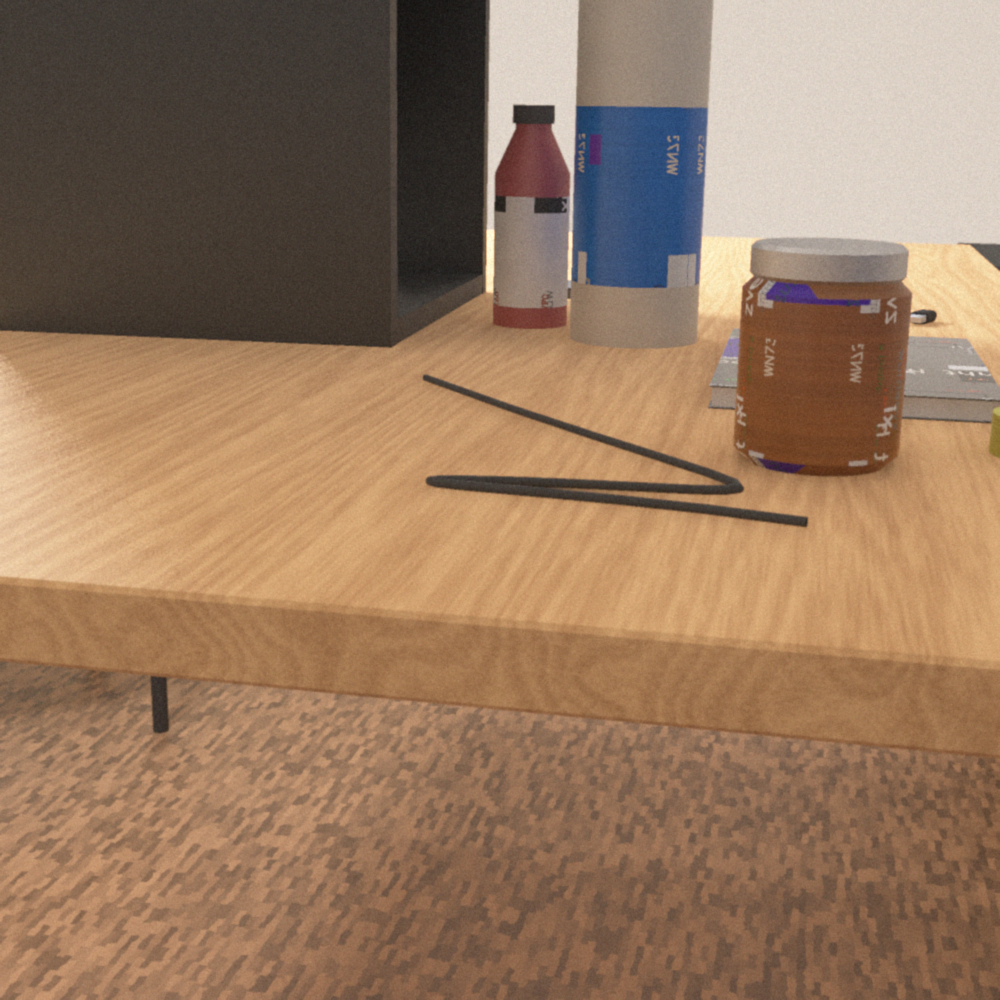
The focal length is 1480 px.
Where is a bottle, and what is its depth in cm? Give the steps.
Pixel: (531, 225)
Endpoints: (529, 328), (534, 105)
Size in pixels = √((534 − 529)² + (328 − 105)²) = 223 px
Actual size ≈ 15.5 cm
Depth = focal length × actual size ÷ size in pixels = 1480 × 15.5 ÷ 223 = 102.9 cm
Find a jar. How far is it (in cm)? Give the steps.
Pixel: (822, 355)
Endpoints: (738, 351), (906, 361)
Size in pixels = √((906 − 738)² + (361 − 351)²) = 168 px
Actual size ≈ 7.1 cm
Depth = focal length × actual size ÷ size in pixels = 1480 × 7.1 ÷ 168 = 62.5 cm
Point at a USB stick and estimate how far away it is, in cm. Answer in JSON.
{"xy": [923, 316], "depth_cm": 110.5}
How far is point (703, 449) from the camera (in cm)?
68.5
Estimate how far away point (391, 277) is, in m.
0.96
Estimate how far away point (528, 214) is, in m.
1.04
